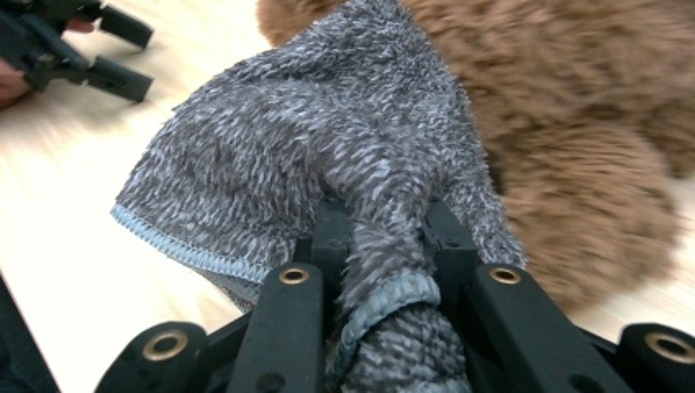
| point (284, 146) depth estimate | 9.8 cm |
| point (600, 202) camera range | 14.0 cm |
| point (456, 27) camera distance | 17.3 cm |
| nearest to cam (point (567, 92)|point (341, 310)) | point (341, 310) |
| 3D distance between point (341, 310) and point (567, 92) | 15.5 cm |
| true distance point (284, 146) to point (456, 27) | 12.4 cm |
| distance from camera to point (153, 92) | 30.1 cm |
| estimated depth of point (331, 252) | 7.4 cm |
